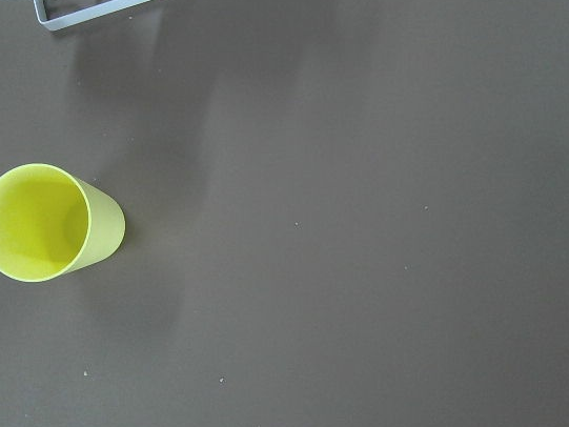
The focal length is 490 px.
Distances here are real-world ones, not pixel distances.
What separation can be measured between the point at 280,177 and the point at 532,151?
195 millimetres

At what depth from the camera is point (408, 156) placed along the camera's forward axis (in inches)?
14.95

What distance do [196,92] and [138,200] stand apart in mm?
99

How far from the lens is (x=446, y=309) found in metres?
0.369

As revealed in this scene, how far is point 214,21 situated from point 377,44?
13.4cm

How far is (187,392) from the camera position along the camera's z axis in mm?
379

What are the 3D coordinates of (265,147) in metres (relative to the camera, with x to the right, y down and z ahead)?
(-0.015, -0.052, 0.388)

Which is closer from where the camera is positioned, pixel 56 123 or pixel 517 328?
pixel 517 328

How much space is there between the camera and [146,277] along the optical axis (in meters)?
0.388

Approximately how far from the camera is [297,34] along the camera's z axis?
0.393 meters

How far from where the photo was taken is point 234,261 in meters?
0.384

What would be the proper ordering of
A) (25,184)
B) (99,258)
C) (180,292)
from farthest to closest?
(180,292)
(99,258)
(25,184)

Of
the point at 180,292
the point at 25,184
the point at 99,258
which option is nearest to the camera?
the point at 25,184

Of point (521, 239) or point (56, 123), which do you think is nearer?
point (521, 239)

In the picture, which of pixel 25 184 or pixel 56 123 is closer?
pixel 25 184

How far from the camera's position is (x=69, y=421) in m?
0.384

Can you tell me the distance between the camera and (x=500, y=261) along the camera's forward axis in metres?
0.369

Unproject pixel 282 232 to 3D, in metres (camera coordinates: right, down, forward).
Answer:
(-0.002, 0.015, 0.383)

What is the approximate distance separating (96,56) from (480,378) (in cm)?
39.5

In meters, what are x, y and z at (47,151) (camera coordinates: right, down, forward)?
(-0.194, -0.050, 0.401)

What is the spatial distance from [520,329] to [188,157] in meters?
0.286

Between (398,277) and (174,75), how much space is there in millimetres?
241

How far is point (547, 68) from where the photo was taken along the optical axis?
0.377 meters
